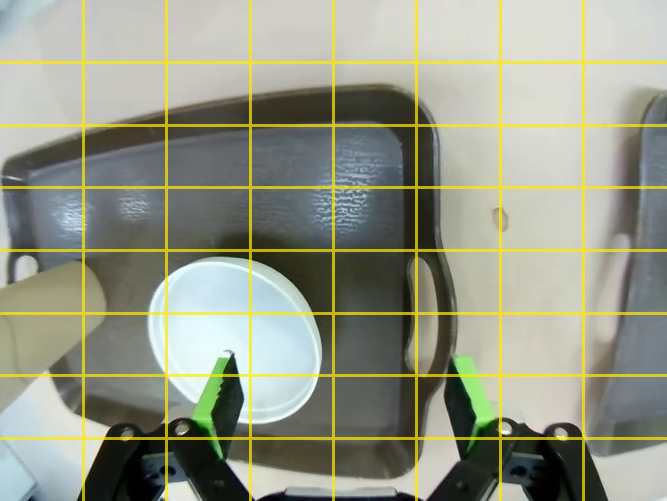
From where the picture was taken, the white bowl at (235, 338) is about 27.0 cm away.
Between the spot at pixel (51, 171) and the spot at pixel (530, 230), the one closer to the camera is the spot at pixel (530, 230).
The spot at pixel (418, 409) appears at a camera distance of 25.6 cm.
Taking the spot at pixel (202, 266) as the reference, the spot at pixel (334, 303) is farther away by 4.9 cm.
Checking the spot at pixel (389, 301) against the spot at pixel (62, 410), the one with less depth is the spot at pixel (389, 301).
